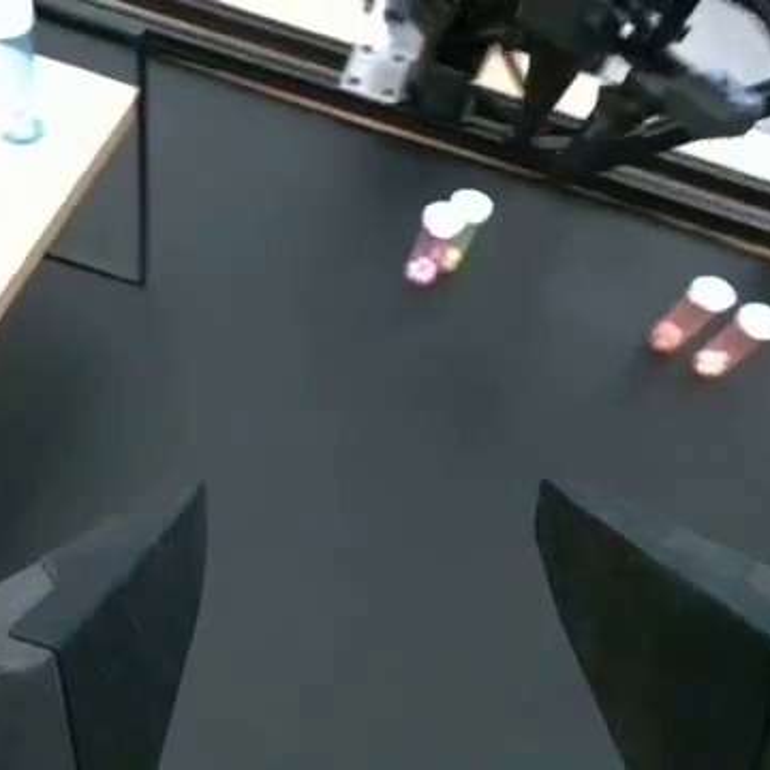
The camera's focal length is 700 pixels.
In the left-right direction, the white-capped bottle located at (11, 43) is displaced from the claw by 131 millimetres left.
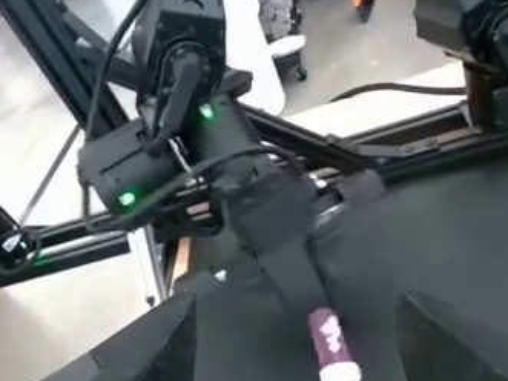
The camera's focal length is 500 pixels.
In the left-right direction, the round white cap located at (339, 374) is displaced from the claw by 55 millimetres right.
